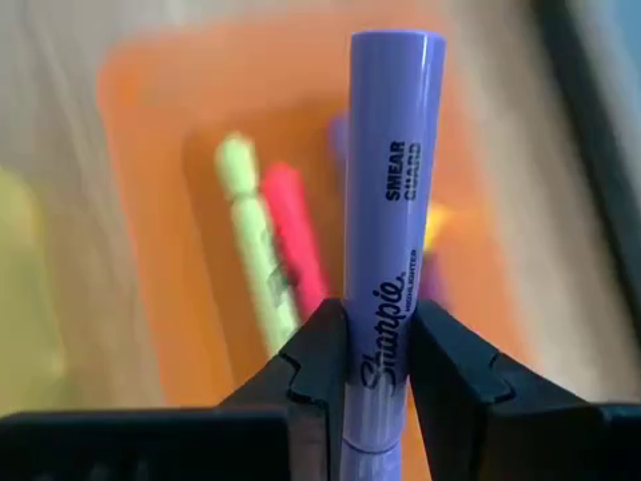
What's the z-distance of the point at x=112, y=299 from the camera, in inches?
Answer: 8.3 in
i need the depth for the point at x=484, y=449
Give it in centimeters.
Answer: 5.8 cm
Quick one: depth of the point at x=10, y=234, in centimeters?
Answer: 18.6 cm
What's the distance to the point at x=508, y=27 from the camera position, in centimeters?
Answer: 23.0 cm
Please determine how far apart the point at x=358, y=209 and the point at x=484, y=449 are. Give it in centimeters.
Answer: 4.6 cm
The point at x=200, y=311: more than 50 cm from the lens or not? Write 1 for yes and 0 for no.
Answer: 0
